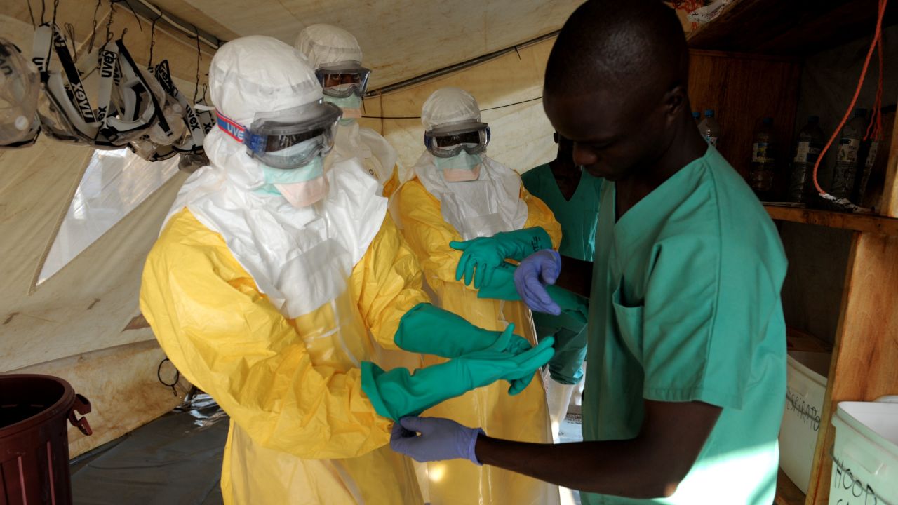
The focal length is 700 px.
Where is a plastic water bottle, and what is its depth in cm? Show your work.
Position in the image: (847, 156)
Edges: (839, 197), (859, 109)
Apparent span = √((859 - 839)² + (197 - 109)²) = 90 px
True span ≈ 20.3 cm
Distance = focal length × true span / apparent span = 700 × 20.3 / 90 = 157.9 cm
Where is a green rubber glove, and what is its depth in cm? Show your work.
Position in the image: (448, 377)
Edges: (367, 395), (552, 352)
Apparent span = √((552 - 367)² + (395 - 352)²) = 190 px
True span ≈ 33.6 cm
Distance = focal length × true span / apparent span = 700 × 33.6 / 190 = 123.8 cm
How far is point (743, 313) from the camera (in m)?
0.909
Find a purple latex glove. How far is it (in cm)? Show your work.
Position in the image: (433, 440)
Edges: (391, 435), (475, 443)
Apparent span = √((475 - 391)² + (443 - 435)²) = 84 px
True span ≈ 14.8 cm
Distance = focal length × true span / apparent span = 700 × 14.8 / 84 = 123.3 cm
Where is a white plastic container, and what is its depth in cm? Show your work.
Position in the image: (802, 413)
Edges: (795, 483), (810, 352)
Apparent span = √((810 - 795)² + (483 - 352)²) = 132 px
True span ≈ 30.1 cm
Distance = focal length × true span / apparent span = 700 × 30.1 / 132 = 159.6 cm
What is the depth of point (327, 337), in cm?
137.9
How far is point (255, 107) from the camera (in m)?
1.268
